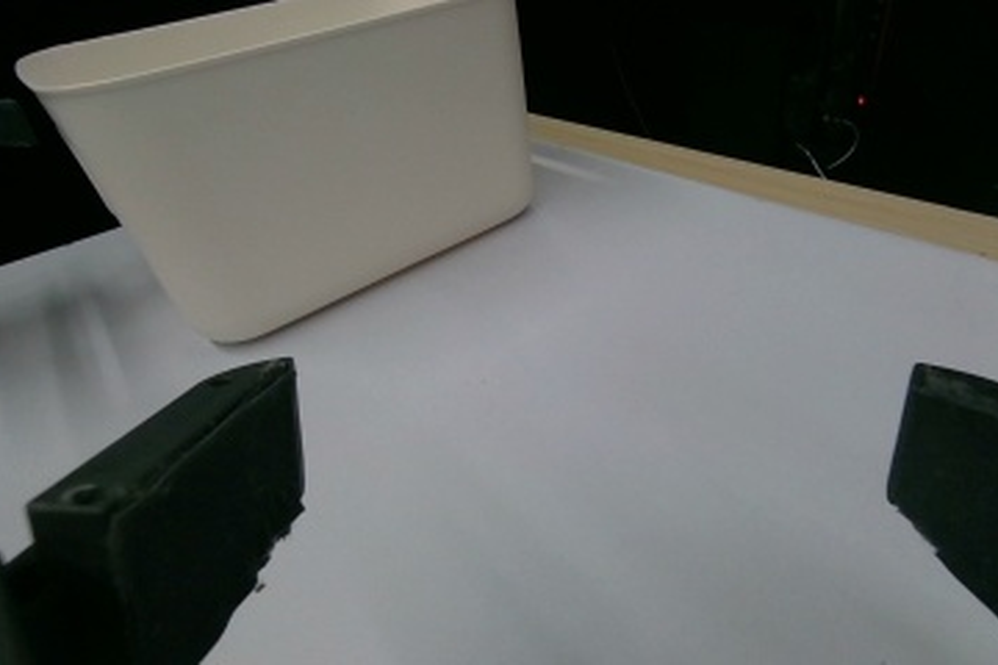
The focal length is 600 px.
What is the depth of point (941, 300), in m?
0.289
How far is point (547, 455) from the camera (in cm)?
24.4
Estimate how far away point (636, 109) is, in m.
1.347
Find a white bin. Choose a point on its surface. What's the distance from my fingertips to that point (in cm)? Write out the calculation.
Where the fingertips would meet: pixel (581, 378), depth ~ 11.2 cm
White bin: pixel (295, 131), depth ~ 29.9 cm
Ahead = object depth - fingertip depth = 29.9 - 11.2 = 18.7 cm
Right of the fingertips ~ -12.7 cm
Down from the fingertips ~ -11.0 cm
Distance = sqrt(ahead**2 + right**2 + down**2) = sqrt(18.7**2 + (-12.7)**2 + (-11.0)**2) = 25.1 cm
